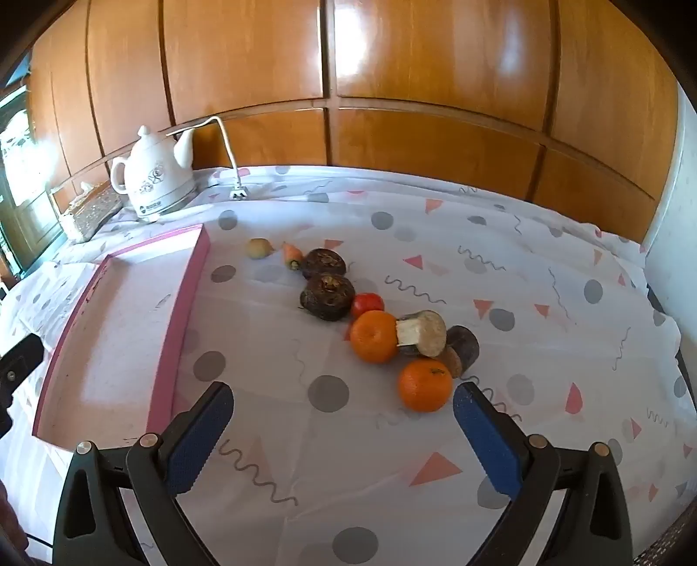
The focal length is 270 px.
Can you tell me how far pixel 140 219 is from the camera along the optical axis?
17.47 inches

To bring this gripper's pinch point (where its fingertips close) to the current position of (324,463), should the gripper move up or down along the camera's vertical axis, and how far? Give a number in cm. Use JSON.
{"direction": "down", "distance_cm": 7.0}

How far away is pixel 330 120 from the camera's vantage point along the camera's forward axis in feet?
1.330

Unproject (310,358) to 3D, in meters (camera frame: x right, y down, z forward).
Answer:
(-0.026, 0.045, 0.216)

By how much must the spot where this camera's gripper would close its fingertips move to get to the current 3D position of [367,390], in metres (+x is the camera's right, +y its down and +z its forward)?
(0.018, 0.030, 0.067)

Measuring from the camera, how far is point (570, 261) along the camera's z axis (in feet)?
0.993

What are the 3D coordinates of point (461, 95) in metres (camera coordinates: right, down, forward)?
(0.194, -0.342, 0.309)

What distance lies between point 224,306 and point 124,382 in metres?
0.133

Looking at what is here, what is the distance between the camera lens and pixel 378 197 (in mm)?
358

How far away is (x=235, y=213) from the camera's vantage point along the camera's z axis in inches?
14.07

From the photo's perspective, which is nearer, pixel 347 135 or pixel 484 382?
pixel 484 382

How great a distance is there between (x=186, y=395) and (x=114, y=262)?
29.5 centimetres

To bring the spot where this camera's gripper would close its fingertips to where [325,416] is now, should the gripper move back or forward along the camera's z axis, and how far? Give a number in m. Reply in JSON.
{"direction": "forward", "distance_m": 0.052}

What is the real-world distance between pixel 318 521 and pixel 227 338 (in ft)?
0.565

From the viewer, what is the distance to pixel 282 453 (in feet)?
0.523

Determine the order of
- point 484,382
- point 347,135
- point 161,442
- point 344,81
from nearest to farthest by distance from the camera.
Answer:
point 161,442 < point 484,382 < point 344,81 < point 347,135

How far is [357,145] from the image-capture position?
0.426 meters

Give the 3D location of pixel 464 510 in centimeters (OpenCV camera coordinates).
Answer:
(8.0, 13.6, 12.4)

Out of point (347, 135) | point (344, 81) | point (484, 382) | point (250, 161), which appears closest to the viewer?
point (484, 382)

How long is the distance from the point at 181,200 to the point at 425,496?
0.596 meters

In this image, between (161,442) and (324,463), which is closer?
(161,442)

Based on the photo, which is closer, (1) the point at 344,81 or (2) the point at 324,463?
(2) the point at 324,463

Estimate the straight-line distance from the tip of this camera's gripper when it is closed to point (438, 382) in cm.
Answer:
7.5

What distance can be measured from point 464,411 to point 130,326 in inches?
12.68

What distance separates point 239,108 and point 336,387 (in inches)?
21.23

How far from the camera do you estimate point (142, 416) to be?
0.538 feet

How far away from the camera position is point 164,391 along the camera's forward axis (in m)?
0.167
